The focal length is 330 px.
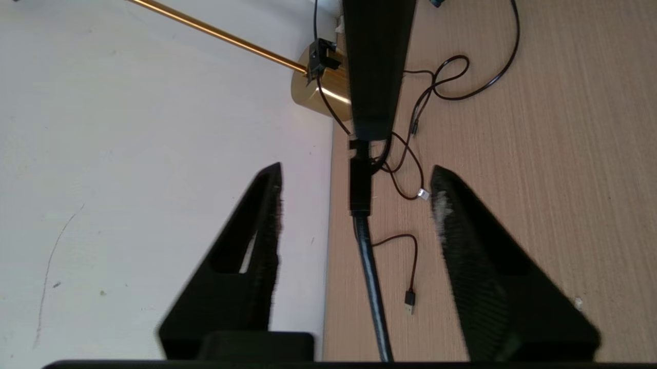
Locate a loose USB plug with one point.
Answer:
[409, 302]

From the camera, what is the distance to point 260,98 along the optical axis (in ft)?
1.935

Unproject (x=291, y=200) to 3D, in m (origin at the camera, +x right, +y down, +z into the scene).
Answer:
(-0.066, 0.021, 0.582)

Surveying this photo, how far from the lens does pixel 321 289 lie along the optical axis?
57.8 centimetres

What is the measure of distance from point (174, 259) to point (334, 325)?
273mm

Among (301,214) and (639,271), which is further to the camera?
(301,214)

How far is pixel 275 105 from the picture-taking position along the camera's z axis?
60.6cm

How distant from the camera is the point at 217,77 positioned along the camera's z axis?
551 millimetres

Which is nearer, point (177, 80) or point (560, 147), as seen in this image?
point (560, 147)

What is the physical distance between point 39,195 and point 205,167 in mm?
195

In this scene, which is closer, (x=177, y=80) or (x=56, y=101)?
(x=56, y=101)

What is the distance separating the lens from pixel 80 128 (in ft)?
1.385

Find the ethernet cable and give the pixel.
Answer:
[368, 262]

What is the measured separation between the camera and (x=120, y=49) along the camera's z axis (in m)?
0.472

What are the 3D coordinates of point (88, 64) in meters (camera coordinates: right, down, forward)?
(-0.323, -0.166, 0.445)

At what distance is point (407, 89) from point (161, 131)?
376mm

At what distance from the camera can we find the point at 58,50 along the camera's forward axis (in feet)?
1.407

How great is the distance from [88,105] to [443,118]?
473mm

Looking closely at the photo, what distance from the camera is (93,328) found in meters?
0.383
